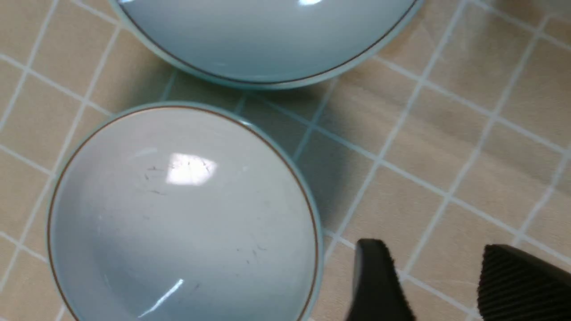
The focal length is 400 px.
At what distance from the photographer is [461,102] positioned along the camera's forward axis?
206 millimetres

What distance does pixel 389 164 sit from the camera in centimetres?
21.0

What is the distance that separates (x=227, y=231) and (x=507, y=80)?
6.47 inches

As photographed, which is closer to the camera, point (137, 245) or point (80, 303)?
point (80, 303)

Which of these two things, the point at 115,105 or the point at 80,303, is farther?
the point at 115,105

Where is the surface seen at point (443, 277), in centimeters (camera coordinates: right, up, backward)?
(8.1, -5.8, -21.0)

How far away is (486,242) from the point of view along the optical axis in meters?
0.207

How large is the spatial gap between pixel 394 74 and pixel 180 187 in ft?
0.418

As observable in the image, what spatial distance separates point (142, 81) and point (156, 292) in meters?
0.114

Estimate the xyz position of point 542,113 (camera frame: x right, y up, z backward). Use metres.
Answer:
(0.128, 0.026, -0.202)

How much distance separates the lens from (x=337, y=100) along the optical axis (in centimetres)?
21.1

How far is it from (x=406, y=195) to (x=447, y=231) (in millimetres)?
28

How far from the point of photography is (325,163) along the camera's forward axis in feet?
0.701

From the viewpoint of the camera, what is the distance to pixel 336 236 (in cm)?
21.5

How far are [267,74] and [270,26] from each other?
0.086ft

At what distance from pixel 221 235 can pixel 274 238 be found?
0.101ft

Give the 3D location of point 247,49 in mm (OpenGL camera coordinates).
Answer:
(-20, 59, -205)

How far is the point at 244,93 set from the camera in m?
0.217

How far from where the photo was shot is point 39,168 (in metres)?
0.230

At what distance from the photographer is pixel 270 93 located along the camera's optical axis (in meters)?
0.215

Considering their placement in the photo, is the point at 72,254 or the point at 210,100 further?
the point at 210,100
